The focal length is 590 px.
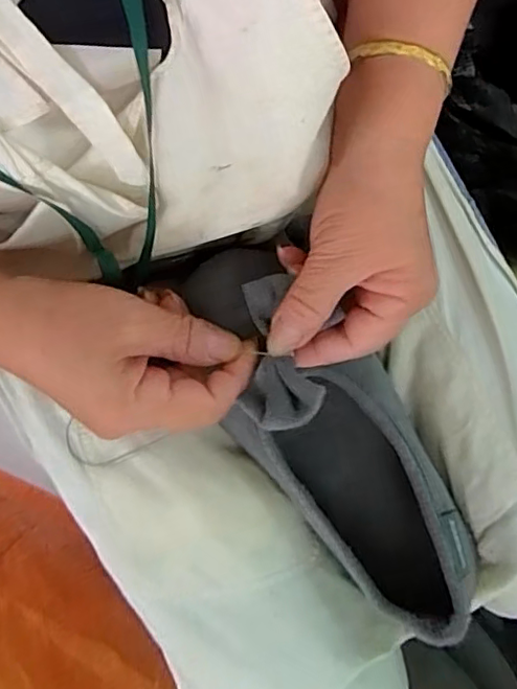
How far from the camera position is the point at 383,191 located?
0.884 feet

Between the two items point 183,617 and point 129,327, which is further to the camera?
point 183,617

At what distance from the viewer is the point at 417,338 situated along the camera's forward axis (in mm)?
363

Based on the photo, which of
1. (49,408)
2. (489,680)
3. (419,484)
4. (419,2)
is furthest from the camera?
(489,680)

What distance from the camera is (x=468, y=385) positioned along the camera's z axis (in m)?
0.353

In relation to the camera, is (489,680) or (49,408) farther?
(489,680)

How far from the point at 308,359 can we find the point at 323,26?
0.536 ft

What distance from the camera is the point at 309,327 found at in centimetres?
29.0

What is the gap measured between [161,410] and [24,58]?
0.165m

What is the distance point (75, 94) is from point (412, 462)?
25.1 cm

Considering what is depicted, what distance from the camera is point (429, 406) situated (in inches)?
14.35

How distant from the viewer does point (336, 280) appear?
27.8 centimetres

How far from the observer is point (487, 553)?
1.190ft

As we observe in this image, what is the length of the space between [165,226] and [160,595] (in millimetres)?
199

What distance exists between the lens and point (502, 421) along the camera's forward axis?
1.133ft

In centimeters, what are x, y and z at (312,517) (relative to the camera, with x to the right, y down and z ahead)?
(3.0, 8.6, 33.2)

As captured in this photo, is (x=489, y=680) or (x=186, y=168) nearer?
(x=186, y=168)

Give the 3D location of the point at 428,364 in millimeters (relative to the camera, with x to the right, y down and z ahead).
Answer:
(105, 8, 362)

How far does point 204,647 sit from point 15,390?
0.187 meters

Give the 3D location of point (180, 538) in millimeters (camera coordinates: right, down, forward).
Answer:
(-40, 98, 343)

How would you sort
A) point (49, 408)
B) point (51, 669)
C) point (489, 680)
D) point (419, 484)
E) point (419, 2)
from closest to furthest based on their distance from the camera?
point (419, 2) < point (419, 484) < point (49, 408) < point (51, 669) < point (489, 680)

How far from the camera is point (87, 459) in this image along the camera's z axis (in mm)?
364

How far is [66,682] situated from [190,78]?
479mm
